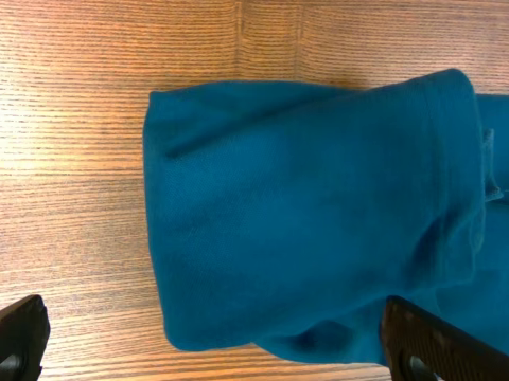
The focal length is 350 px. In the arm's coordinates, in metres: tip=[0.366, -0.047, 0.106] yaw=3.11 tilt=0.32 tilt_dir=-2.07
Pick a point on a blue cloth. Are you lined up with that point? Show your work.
Blue cloth: at (328, 206)
Where the gripper would land: (190, 231)
Error right in the picture ≈ 0.070 m
Error up in the picture ≈ 0.012 m
Picture right, in the arm's axes = (cos(yaw), sin(yaw)) = (cos(3.11), sin(3.11)) = (-1.000, 0.032)
Picture up, in the arm's axes = (-sin(yaw), cos(yaw)) = (-0.032, -1.000)
Move = error right × picture right + error up × picture up = 0.070 × (-1.000, 0.032) + 0.012 × (-0.032, -1.000) = (-0.070, -0.010) m
Target = tip + move = (0.366, -0.047) + (-0.070, -0.010) = (0.296, -0.057) m
Distance to move = √((-0.070)² + (-0.010)²) = 0.071 m
Lined up (within 0.02 m)? 0.071 ≥ 0.02, so no
